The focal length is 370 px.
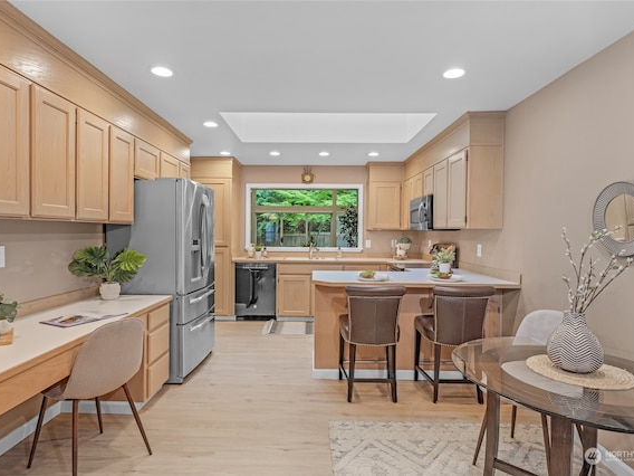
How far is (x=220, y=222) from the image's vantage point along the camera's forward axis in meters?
5.48

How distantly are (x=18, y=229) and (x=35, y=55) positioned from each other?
40.6 inches

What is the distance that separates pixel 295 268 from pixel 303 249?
2.58ft

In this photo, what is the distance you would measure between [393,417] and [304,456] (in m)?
0.81

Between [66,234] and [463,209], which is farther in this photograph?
[463,209]

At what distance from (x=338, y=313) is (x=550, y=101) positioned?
240cm

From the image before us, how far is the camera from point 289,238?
641 cm

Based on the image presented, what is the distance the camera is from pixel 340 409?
9.42 feet

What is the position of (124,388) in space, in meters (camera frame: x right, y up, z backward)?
(-1.16, -0.91, -2.23)

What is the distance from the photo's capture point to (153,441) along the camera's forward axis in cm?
238

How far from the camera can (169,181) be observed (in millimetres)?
3205

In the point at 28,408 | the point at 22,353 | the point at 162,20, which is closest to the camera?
the point at 22,353

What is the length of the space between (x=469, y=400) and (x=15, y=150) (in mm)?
3510

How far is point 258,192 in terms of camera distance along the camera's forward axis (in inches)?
251

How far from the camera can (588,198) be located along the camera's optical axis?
2443 mm

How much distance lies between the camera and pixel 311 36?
6.95 feet

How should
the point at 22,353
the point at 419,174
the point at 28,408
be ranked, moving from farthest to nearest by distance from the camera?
the point at 419,174 → the point at 28,408 → the point at 22,353

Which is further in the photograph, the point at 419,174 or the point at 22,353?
the point at 419,174

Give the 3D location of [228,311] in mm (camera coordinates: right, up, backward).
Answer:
(-1322, -1088, -5523)

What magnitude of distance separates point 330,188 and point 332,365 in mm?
3463

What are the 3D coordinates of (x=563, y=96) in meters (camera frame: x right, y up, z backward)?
(1.75, 1.00, -2.69)

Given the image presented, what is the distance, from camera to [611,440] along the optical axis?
7.36 ft

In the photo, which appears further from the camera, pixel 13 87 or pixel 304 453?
pixel 304 453
